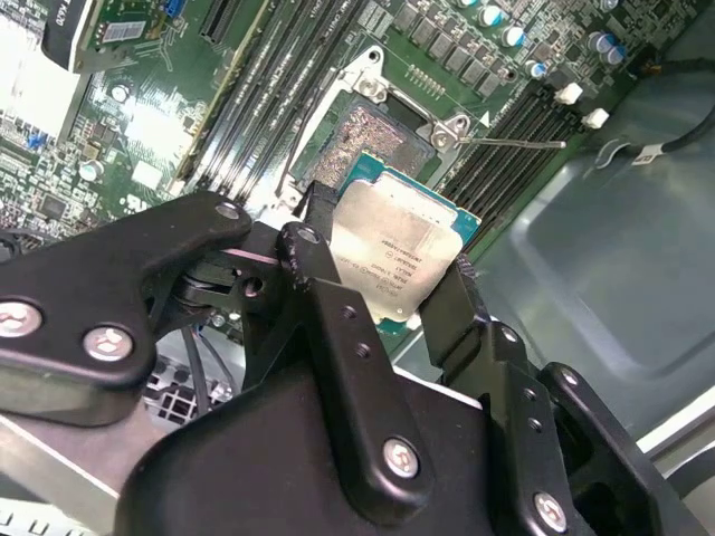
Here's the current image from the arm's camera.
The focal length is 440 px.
Of the two, the cpu near (397, 251) and point (135, 99), the one nearest the camera is the cpu near (397, 251).
From where the picture was taken, the bare socket near (374, 139) is about 23.1 cm away.
Seen from the camera, point (169, 135) lies at a depth of 22.9 cm.
Measured in 3D, the distance from point (641, 309) to the bare socket near (374, 139) is 14.4 cm.
